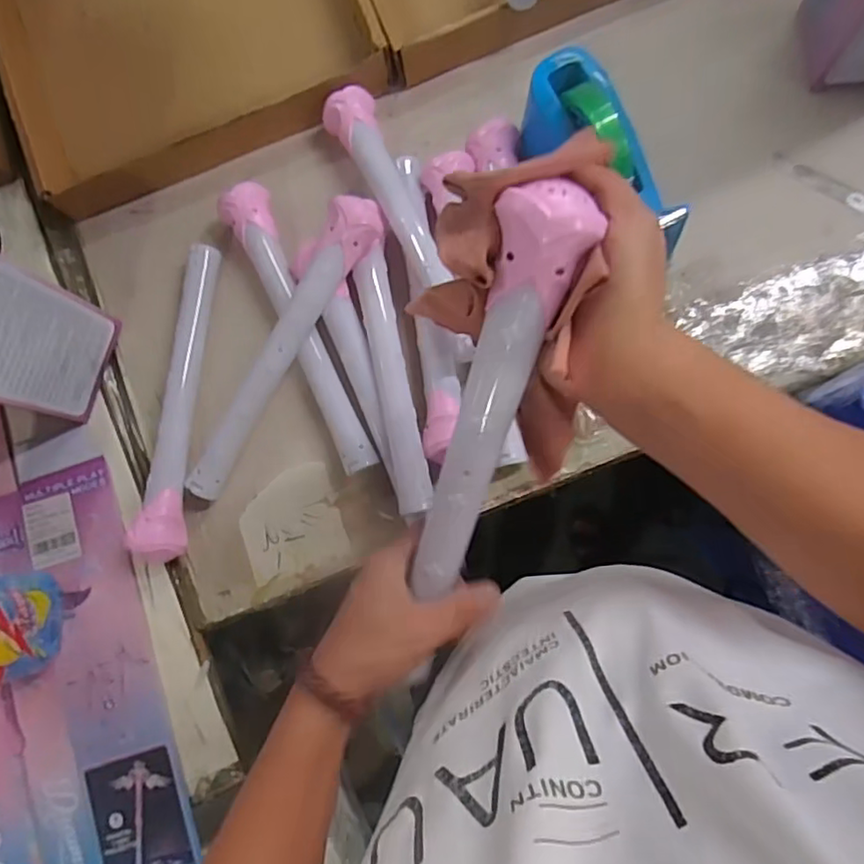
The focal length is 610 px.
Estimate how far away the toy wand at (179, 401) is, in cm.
59.0
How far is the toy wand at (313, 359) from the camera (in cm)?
60.0
